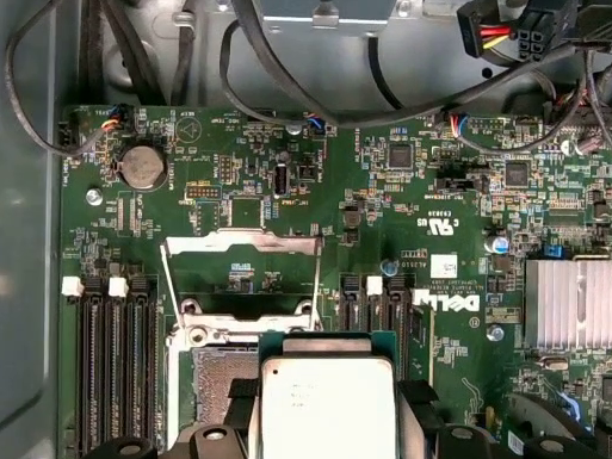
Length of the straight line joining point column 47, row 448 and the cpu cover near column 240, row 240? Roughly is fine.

13 cm.

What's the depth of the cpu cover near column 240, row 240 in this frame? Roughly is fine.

22 cm.

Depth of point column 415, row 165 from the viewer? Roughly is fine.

23 cm.

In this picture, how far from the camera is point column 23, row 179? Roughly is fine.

20 cm.

